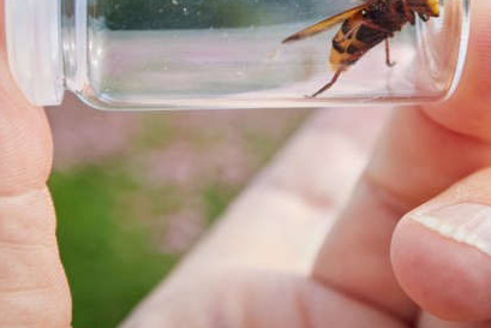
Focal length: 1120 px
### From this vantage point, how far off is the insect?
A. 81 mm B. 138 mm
B

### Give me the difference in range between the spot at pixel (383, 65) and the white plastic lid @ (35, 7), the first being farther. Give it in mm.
25 mm

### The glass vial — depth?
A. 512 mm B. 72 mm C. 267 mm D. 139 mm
D

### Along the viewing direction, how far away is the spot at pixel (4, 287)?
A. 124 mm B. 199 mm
A

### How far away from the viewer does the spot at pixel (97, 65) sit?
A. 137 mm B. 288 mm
A

